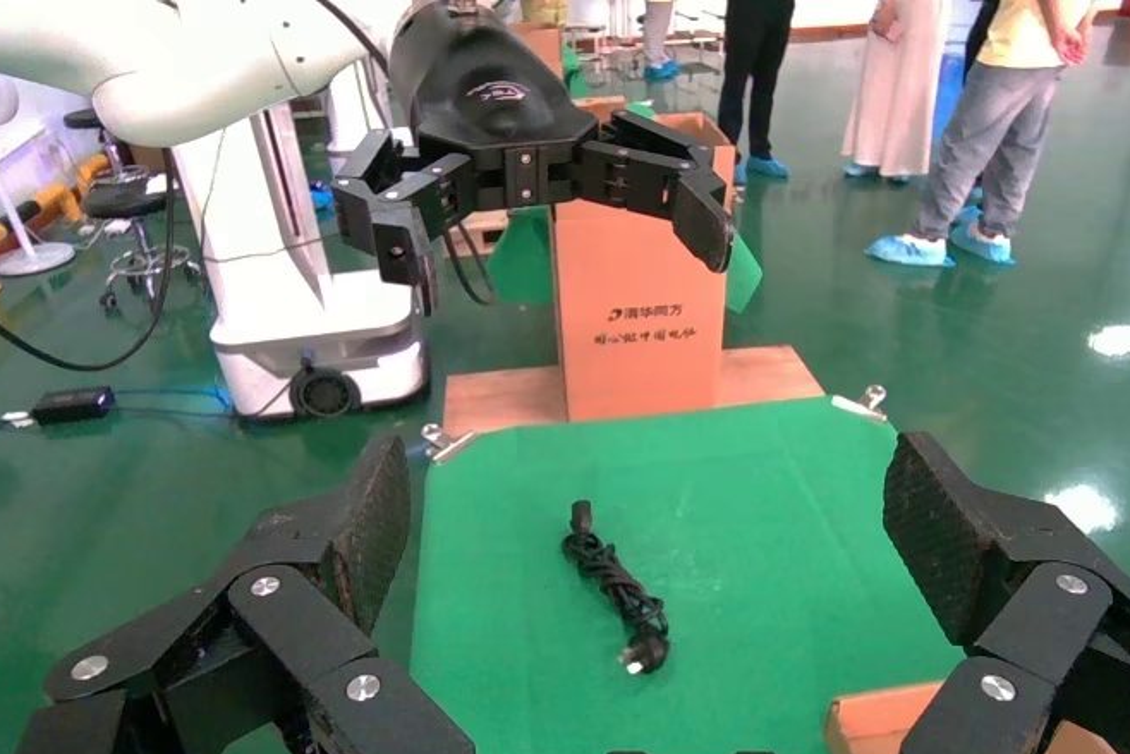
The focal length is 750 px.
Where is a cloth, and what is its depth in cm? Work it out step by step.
Pixel: (890, 121)
Endpoints: (860, 80), (937, 91)
Size in pixels = √((937 - 860)² + (91 - 80)²) = 78 px
Real size ≈ 37.1 cm
Depth = focal length · real size / size in pixels = 750 · 37.1 / 78 = 356.7 cm
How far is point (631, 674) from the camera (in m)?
0.69
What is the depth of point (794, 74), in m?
5.97
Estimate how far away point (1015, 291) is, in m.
2.86
